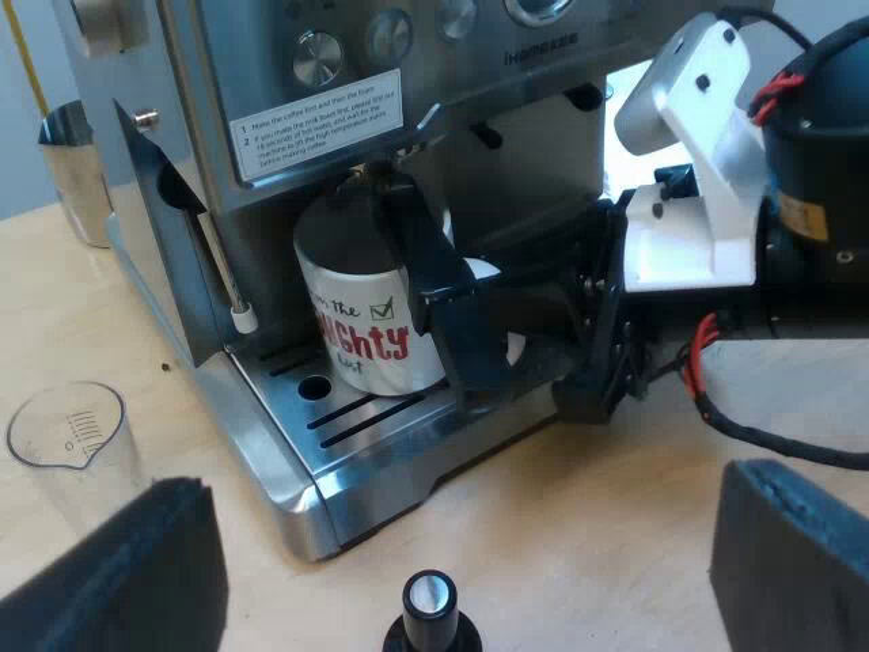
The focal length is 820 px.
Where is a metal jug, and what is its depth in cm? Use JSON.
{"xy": [69, 170], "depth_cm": 59.9}
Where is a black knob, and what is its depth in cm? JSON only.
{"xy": [429, 603], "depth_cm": 36.6}
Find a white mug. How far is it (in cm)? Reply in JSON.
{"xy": [356, 307], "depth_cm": 41.8}
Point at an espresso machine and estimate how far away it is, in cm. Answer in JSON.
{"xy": [340, 122], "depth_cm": 30.8}
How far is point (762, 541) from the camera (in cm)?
10.4
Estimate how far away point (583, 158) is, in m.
0.570
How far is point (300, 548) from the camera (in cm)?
43.8
